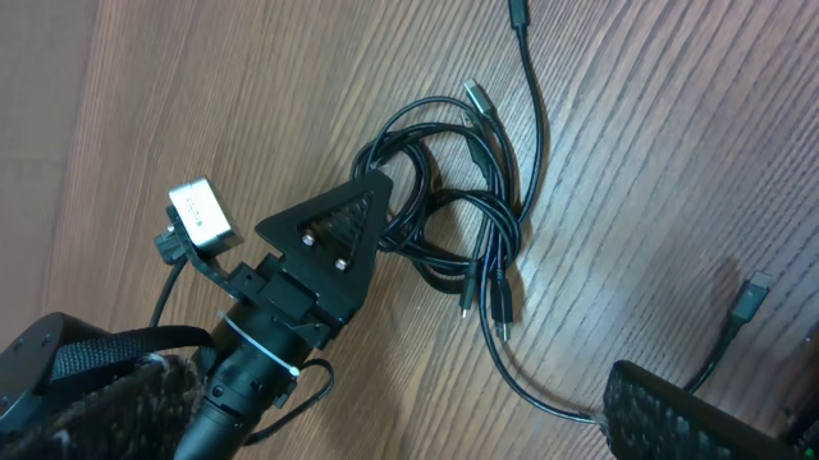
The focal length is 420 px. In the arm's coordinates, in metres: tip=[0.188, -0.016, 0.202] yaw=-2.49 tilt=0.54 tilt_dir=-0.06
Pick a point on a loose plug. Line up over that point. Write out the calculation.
Loose plug: pixel (751, 297)
Where the gripper would land: (534, 252)
Offset right in the image ~ 0.118 m
Offset up in the image ~ -0.013 m
Image right, in the arm's axes = (cos(yaw), sin(yaw)) = (cos(-2.49), sin(-2.49)) = (-0.795, -0.606)
Image up, in the arm's axes = (-sin(yaw), cos(yaw)) = (0.606, -0.795)
Move = offset right * image right + offset up * image up = 0.118 * (-0.795, -0.606) + (-0.013) * (0.606, -0.795) = (-0.102, -0.061) m
Target = tip + move = (0.188, -0.016) + (-0.102, -0.061) = (0.086, -0.077) m
Distance to move = sqrt((-0.102)**2 + (-0.061)**2) = 0.119 m
Already lined up (within 0.02 m)? 0.119 >= 0.02, so no
